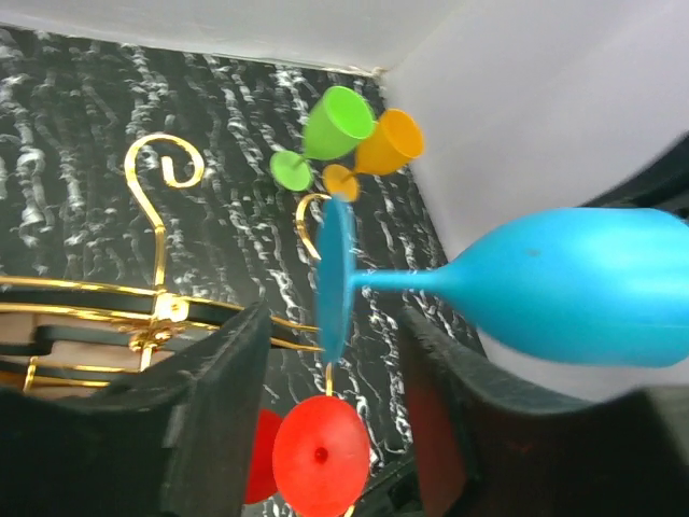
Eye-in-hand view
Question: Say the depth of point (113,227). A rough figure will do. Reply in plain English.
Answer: The estimated depth of point (113,227) from the camera is 508 millimeters.

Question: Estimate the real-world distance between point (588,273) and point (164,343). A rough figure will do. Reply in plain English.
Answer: As the crow flies, point (588,273) to point (164,343) is 263 millimeters.

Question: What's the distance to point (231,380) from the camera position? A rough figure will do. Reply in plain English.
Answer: The scene depth at point (231,380) is 96 millimeters.

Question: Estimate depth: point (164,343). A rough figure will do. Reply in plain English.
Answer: Along the camera's viewing axis, point (164,343) is 297 millimeters out.

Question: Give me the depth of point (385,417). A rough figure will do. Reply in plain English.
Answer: Judging by eye, point (385,417) is 648 millimeters from the camera.

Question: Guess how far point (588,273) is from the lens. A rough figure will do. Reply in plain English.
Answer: The scene depth at point (588,273) is 163 millimeters.

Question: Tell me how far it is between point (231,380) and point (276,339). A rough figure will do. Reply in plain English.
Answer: The vector from point (231,380) to point (276,339) has a length of 187 millimeters.

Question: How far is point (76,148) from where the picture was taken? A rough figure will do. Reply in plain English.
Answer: The depth of point (76,148) is 513 millimeters.

